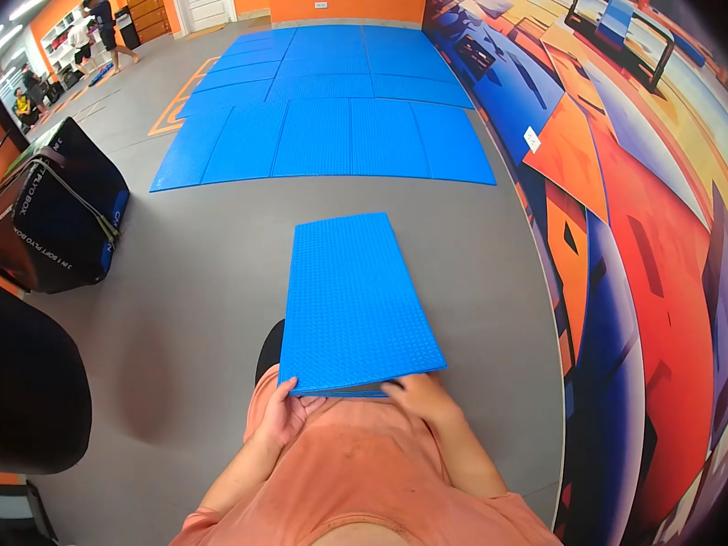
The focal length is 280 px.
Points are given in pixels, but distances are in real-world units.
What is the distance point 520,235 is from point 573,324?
0.438 m

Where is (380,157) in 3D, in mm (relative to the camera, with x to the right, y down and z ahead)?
(78, -521, 1188)

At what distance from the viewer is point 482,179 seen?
1.168 m

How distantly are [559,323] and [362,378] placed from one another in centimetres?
87.7

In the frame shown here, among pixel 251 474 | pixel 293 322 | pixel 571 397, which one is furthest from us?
pixel 571 397

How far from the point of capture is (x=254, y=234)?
1038 mm

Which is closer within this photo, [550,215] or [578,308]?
[578,308]

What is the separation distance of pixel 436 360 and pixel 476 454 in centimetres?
20.8

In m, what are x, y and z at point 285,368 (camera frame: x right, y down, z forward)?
(-0.156, 0.193, 0.524)

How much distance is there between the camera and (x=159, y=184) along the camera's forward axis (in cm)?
106.5

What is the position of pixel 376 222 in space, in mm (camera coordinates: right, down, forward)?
(44, -171, 936)

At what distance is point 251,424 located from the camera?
522 millimetres

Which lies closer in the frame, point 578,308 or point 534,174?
point 578,308

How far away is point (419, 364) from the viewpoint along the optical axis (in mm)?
515

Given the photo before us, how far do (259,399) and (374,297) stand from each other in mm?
370

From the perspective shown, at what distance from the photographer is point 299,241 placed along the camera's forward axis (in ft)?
2.914

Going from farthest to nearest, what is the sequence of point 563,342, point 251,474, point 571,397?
point 563,342
point 571,397
point 251,474

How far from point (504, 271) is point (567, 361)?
1.463ft

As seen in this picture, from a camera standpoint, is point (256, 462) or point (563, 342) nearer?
point (256, 462)

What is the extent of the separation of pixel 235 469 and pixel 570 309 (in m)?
1.121

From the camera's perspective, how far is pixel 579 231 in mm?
780

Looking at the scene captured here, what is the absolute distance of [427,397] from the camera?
1.511ft

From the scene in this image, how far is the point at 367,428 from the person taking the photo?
46.7 cm
